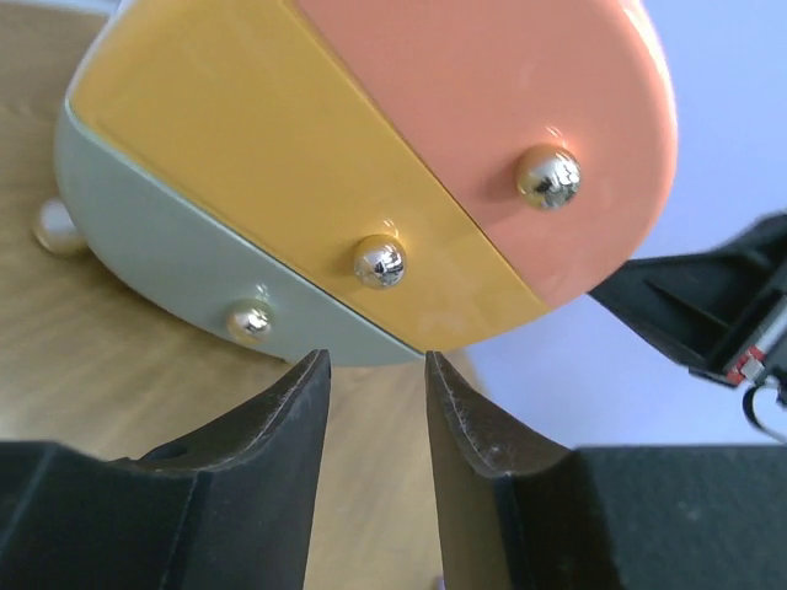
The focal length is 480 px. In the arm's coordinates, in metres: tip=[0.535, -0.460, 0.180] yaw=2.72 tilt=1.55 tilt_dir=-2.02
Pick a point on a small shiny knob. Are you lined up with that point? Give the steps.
Small shiny knob: at (547, 171)
Spot straight below the gripper: (102, 457)
Error right in the picture ≈ 0.012 m
Error up in the picture ≈ 0.061 m
Picture right, in the arm's axes = (cos(yaw), sin(yaw)) = (cos(2.72), sin(2.72)) = (-0.912, 0.409)
Picture up, in the arm's axes = (-sin(yaw), cos(yaw)) = (-0.409, -0.912)
Move = error right × picture right + error up × picture up = 0.012 × (-0.912, 0.409) + 0.061 × (-0.409, -0.912) = (-0.036, -0.051) m
Target = tip + move = (0.535, -0.460) + (-0.036, -0.051) = (0.499, -0.511) m
Length of the move = √((-0.036)² + (-0.051)²) = 0.062 m
Lined up (within 0.02 m)? 0.062 ≥ 0.02, so no
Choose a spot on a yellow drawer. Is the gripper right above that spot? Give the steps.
Yellow drawer: at (223, 95)
Spot straight below the gripper: (102, 457)
Error right in the picture ≈ -0.069 m (measured parallel to the ground, though from here the point appears right of the landing spot)
Error up in the picture ≈ 0.064 m
Picture right, in the arm's axes = (cos(yaw), sin(yaw)) = (cos(2.72), sin(2.72)) = (-0.912, 0.409)
Picture up, in the arm's axes = (-sin(yaw), cos(yaw)) = (-0.409, -0.912)
Move = error right × picture right + error up × picture up = -0.069 × (-0.912, 0.409) + 0.064 × (-0.409, -0.912) = (0.037, -0.087) m
Target = tip + move = (0.535, -0.460) + (0.037, -0.087) = (0.572, -0.547) m
Length of the move = √(0.037² + (-0.087)²) = 0.095 m
Lined up (within 0.02 m)? 0.095 ≥ 0.02, so no
